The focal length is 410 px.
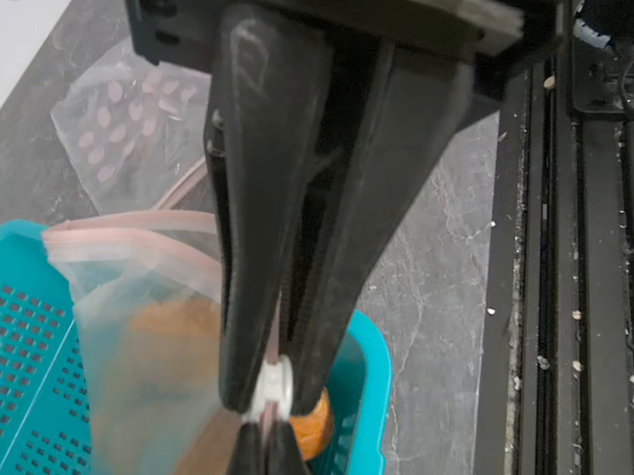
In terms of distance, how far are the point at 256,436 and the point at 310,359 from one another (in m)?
0.019

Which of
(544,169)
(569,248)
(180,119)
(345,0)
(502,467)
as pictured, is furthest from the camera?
(180,119)

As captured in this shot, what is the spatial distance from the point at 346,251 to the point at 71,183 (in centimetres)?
51.0

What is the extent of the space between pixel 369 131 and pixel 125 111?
50.8 cm

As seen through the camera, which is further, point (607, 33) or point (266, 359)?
point (607, 33)

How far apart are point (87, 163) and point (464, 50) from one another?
0.516 meters

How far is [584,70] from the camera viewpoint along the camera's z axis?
0.387 metres

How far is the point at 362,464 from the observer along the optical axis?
20.7 centimetres

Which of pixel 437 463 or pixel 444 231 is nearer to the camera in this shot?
pixel 437 463

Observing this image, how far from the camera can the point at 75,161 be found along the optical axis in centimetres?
49.5

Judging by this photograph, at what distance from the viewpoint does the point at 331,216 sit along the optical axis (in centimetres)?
9.3

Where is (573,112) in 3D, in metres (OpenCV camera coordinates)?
(0.216, -0.101, 0.380)

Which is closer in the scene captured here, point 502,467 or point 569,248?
point 502,467

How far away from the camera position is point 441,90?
89 mm

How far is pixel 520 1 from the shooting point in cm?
10.0

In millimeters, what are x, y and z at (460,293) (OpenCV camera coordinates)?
(109, 40, 339)

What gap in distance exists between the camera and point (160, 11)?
0.084 meters

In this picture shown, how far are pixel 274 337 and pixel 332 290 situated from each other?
2.2cm

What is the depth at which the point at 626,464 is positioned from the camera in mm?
281

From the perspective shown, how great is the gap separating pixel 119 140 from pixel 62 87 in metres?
0.191

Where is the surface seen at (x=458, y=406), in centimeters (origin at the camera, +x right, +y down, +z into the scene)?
(9.6, 10.9, 30.7)

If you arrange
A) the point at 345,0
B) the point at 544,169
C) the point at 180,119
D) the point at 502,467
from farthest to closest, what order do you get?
the point at 180,119 → the point at 544,169 → the point at 502,467 → the point at 345,0

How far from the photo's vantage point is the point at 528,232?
0.355 metres
